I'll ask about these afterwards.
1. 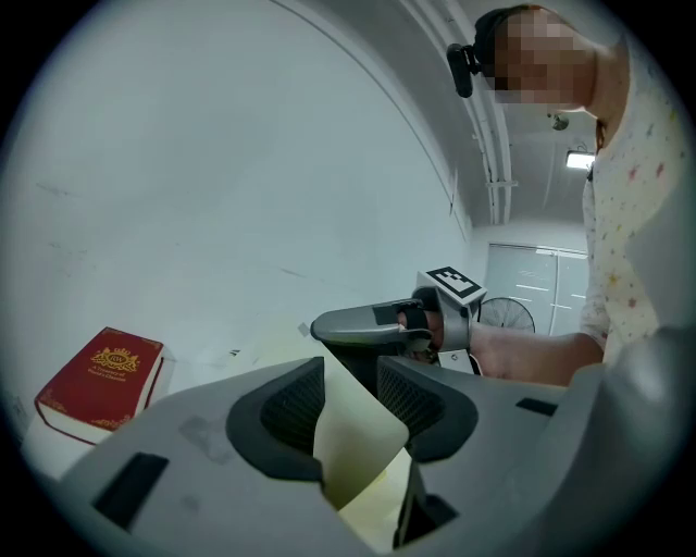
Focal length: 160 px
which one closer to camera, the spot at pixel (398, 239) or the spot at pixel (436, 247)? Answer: spot at pixel (398, 239)
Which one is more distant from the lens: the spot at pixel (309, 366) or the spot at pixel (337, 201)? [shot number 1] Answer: spot at pixel (337, 201)
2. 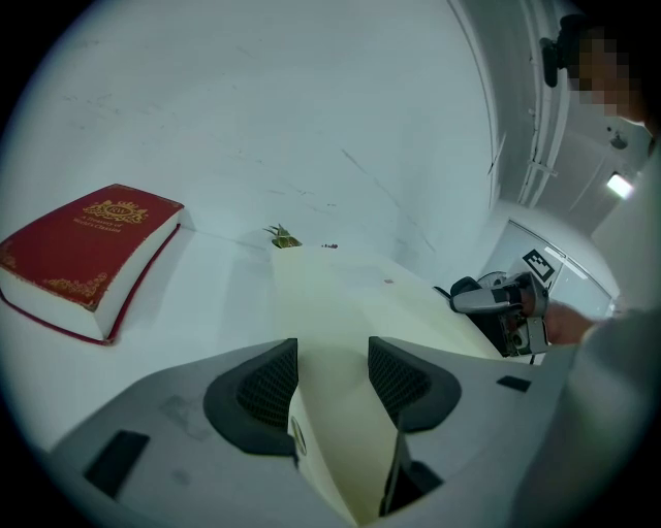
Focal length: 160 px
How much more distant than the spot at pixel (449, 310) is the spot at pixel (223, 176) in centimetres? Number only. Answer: 8.4
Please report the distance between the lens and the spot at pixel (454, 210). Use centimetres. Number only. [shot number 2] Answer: 82.9
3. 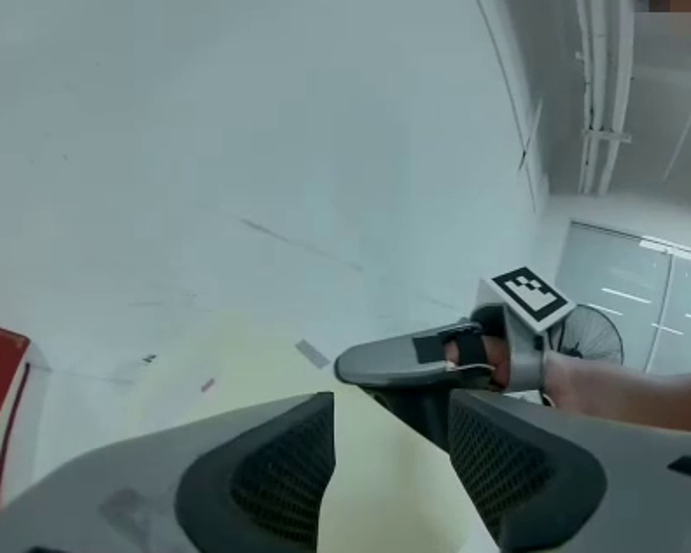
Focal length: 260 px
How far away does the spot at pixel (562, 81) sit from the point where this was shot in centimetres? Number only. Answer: 129.7
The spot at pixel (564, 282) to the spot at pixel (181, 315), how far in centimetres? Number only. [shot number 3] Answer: 251.9
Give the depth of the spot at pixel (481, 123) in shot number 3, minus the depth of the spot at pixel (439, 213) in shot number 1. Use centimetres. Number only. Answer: -30.3
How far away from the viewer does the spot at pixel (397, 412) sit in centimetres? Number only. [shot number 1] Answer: 7.9
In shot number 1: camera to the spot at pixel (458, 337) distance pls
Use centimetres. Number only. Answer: 11.7
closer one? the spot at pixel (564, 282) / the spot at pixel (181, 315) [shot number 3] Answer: spot at pixel (181, 315)
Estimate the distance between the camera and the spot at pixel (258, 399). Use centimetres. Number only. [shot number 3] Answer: 52.4
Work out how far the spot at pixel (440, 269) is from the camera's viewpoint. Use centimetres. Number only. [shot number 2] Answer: 127.3
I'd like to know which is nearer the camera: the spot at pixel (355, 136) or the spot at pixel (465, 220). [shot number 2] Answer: spot at pixel (355, 136)
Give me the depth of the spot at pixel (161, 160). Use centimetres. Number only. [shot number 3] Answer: 31.7
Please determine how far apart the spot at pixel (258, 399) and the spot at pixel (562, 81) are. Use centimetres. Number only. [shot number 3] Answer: 264.7
